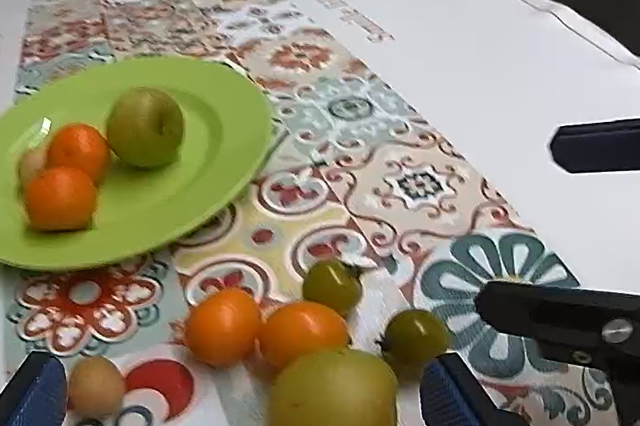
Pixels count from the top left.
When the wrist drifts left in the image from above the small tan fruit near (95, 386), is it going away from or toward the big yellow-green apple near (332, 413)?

away from

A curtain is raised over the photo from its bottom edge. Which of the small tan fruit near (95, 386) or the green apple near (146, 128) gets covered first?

the small tan fruit

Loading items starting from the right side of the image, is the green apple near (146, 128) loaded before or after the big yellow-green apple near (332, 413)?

after

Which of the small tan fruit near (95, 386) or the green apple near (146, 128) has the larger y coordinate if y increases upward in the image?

the green apple

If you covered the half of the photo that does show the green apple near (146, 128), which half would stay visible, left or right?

right

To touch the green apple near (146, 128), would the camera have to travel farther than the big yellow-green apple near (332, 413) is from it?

yes

